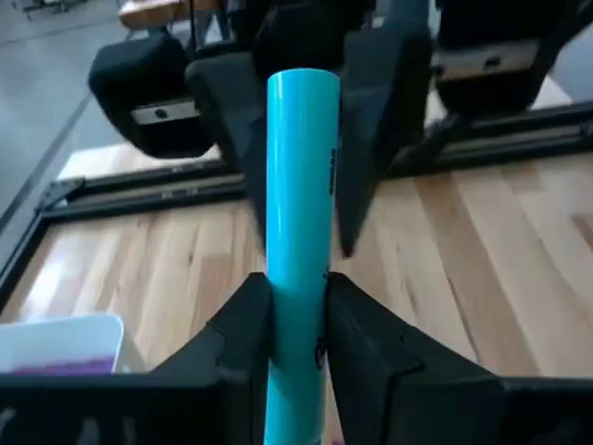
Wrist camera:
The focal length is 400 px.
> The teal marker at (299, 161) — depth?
8.8 centimeters
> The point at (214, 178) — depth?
53.4 centimeters
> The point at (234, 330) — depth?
7.1 centimeters
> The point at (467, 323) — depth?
35.5 centimeters
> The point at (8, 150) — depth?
244.1 centimeters
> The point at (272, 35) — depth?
15.9 centimeters
